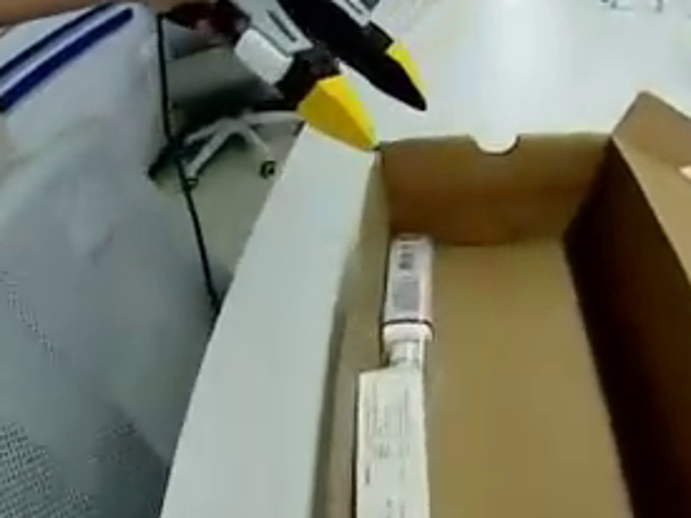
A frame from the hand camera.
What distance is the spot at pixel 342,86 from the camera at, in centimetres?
25.2 cm
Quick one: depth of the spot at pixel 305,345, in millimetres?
333 mm
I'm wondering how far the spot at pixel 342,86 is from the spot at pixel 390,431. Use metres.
0.161 m
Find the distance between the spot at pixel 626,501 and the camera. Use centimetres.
20.6 cm
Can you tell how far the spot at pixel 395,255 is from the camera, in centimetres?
33.6 cm
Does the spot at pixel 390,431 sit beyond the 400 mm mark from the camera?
No
